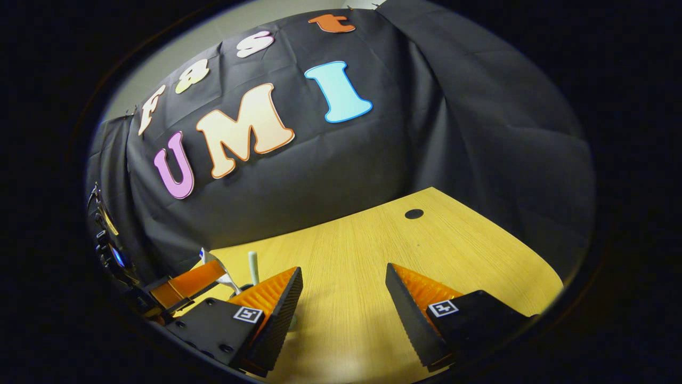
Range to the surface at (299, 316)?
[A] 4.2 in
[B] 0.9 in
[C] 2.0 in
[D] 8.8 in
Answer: D
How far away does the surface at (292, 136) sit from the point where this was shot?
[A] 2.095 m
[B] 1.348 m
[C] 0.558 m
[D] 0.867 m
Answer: C
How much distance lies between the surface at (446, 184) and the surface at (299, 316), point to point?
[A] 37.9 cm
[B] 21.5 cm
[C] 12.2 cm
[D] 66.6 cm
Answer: D
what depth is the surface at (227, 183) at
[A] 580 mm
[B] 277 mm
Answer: A
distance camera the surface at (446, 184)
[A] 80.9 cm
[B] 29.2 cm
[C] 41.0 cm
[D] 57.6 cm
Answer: D
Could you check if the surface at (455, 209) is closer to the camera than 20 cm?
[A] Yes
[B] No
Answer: B
